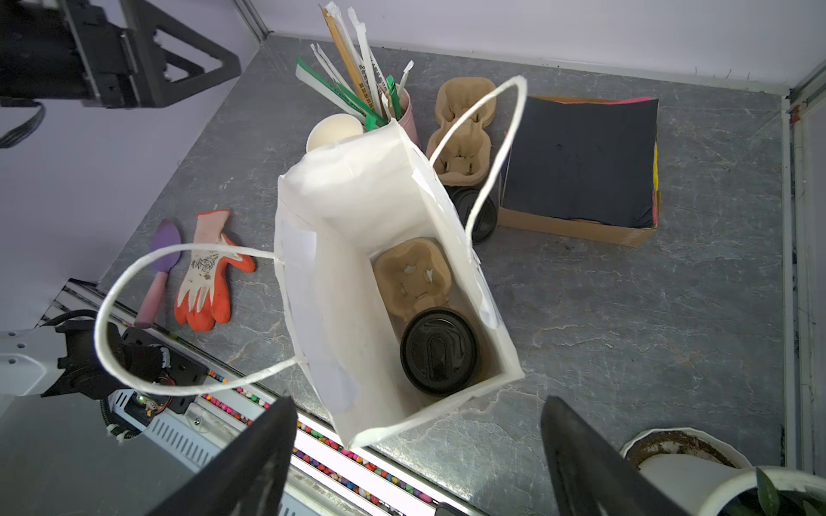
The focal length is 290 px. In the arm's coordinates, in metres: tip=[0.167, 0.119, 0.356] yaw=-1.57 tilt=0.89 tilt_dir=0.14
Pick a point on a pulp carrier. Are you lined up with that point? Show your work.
Pulp carrier: pixel (414, 273)
Spot straight below the gripper: (458, 395)
Gap right in the image ≈ -0.057 m
Gap up in the image ≈ 0.161 m
Image right, in the arm's axes = (cos(yaw), sin(yaw)) = (cos(-1.57), sin(-1.57)) = (0.001, -1.000)
Image up, in the arm's axes = (-sin(yaw), cos(yaw)) = (1.000, 0.001)
Move = gap right × image right + gap up × image up = -0.057 × (0.001, -1.000) + 0.161 × (1.000, 0.001) = (0.161, 0.057) m
Goal = tip + move = (0.167, 0.119) + (0.161, 0.057) = (0.328, 0.176) m
Distance to move = √(0.161² + 0.057²) = 0.171 m
Lined up (within 0.02 m)? 0.171 ≥ 0.02, so no
